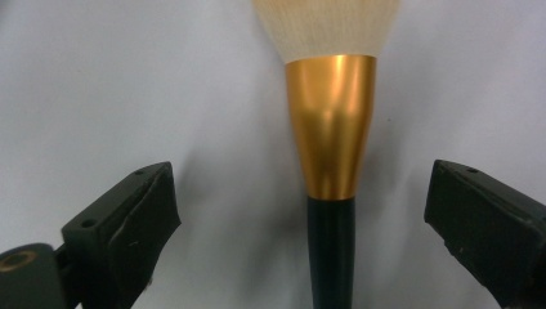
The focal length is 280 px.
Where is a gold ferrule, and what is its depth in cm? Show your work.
Position in the image: (330, 80)
Edges: (330, 57), (330, 200)
Span in the image = 200 - 57 = 143 px
Actual span ~ 4.4 cm
Depth = focal length * actual span / span in the image = 280 * 4.4 / 143 = 8.6 cm
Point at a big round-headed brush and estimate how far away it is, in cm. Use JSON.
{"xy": [326, 32], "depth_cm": 7.9}
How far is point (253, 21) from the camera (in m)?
0.103
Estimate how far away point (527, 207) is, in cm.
6.1
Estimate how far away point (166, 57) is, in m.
0.103
